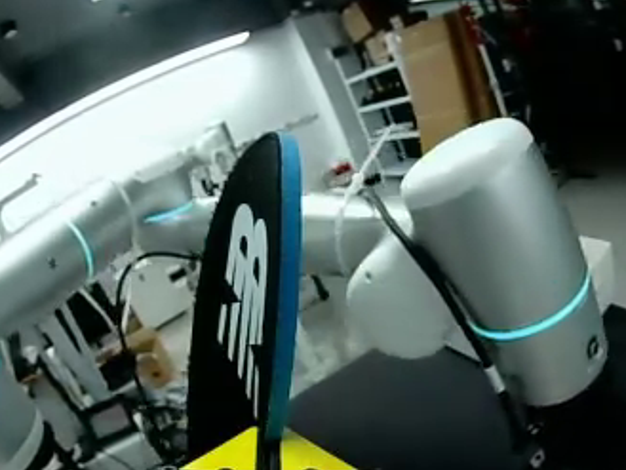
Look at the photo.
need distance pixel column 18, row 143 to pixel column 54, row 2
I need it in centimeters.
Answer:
180.7 centimeters
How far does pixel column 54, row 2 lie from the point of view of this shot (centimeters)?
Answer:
279.0 centimeters
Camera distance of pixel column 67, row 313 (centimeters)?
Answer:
172.3 centimeters
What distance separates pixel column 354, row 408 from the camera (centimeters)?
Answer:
73.4 centimeters
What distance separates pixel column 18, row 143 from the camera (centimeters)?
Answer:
373.1 centimeters
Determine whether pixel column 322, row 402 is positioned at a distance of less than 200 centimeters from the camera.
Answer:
yes
